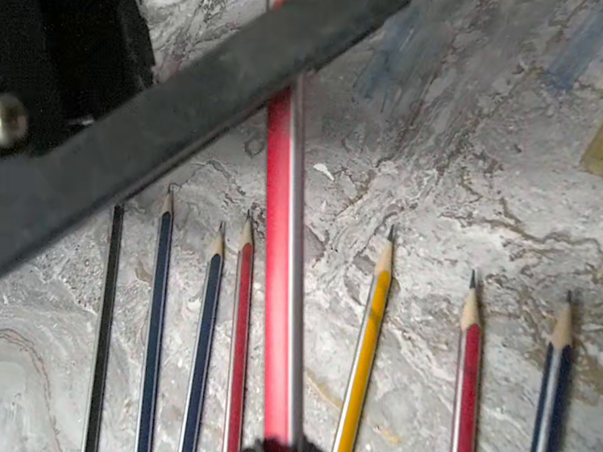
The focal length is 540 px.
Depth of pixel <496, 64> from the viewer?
22.5 centimeters.

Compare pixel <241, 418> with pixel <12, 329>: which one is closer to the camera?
Pixel <241, 418>.

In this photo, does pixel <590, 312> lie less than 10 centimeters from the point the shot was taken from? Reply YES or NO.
NO.

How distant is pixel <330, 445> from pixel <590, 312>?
10.4 centimeters.

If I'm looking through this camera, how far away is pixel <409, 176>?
23.2 centimeters.

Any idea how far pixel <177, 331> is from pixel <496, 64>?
19.4 centimeters.

